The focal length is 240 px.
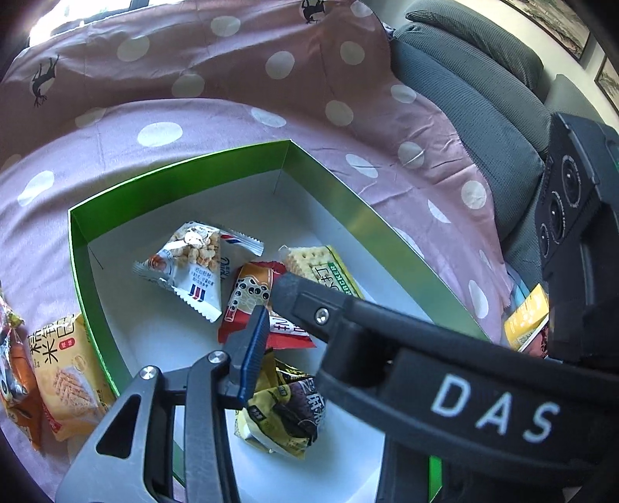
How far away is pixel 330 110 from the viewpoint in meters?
0.466

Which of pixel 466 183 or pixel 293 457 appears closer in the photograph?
pixel 293 457

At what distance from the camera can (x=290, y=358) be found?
0.523 ft

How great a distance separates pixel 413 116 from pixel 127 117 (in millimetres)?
605

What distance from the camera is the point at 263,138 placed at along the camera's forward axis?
1.068ft

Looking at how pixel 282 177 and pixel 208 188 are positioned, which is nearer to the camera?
pixel 208 188

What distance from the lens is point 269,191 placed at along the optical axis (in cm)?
23.7

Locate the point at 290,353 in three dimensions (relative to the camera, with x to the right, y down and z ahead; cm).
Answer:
(-1.4, 7.2, 16.2)

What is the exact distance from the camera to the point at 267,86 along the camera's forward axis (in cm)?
40.0

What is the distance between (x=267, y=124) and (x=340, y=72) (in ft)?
0.882

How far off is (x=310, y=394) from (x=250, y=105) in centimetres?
44.9

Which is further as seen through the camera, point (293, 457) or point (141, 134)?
point (141, 134)

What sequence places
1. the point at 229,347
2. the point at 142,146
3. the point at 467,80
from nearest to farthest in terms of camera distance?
the point at 229,347, the point at 142,146, the point at 467,80

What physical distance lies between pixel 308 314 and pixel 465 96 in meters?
0.721

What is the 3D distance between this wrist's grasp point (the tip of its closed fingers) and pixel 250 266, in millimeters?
68

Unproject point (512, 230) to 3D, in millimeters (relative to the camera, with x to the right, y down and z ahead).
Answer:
(549, -62, 470)

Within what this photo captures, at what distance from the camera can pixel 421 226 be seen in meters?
0.357

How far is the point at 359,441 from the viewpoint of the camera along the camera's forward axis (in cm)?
13.8

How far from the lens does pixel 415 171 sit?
0.505 metres

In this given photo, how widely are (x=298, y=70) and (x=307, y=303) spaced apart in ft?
1.729

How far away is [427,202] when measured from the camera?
1.400 feet

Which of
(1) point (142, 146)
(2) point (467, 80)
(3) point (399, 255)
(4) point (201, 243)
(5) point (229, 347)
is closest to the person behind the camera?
(5) point (229, 347)

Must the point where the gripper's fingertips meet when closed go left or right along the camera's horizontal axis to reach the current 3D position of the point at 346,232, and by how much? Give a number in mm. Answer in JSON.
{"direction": "right", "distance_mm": 32}

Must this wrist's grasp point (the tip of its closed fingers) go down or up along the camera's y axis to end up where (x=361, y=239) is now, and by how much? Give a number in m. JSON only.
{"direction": "up", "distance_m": 0.047}

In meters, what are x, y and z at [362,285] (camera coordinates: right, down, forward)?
(0.050, 0.030, 0.220)

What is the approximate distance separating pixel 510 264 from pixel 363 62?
0.670 meters

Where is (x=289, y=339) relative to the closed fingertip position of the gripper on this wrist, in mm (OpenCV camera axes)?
(-13, 22, 20)
